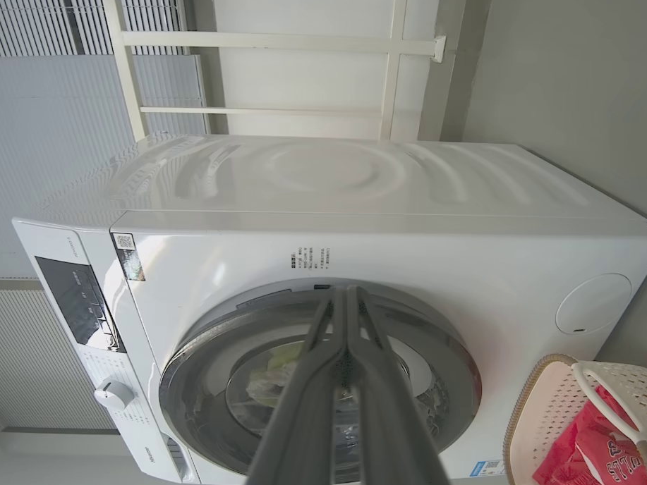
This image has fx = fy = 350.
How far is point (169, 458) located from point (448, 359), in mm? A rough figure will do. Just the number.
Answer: 553
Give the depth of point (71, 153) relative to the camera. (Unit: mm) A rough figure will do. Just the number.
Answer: 1120
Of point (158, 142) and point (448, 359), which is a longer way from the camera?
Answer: point (158, 142)
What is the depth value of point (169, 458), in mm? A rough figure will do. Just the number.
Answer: 644
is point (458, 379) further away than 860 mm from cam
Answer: no
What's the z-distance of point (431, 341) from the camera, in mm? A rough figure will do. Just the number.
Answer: 417
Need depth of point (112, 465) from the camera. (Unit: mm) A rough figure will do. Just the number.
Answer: 1650
